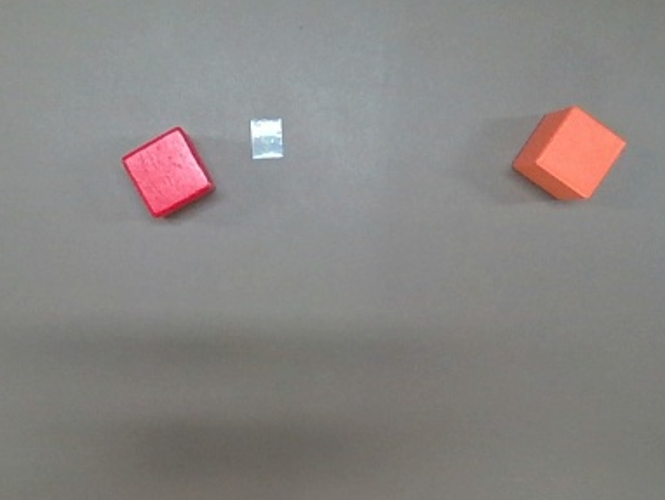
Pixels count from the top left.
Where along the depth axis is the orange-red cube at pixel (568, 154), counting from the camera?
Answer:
About 51.6 cm from the camera.
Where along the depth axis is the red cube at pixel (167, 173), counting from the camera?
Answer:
About 48.4 cm from the camera.
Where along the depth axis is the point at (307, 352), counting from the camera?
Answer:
About 55.3 cm from the camera.
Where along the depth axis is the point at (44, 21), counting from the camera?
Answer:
About 51.3 cm from the camera.
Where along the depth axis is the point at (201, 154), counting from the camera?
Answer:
About 53.4 cm from the camera.
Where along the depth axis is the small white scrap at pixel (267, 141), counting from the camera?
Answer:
About 53.9 cm from the camera.
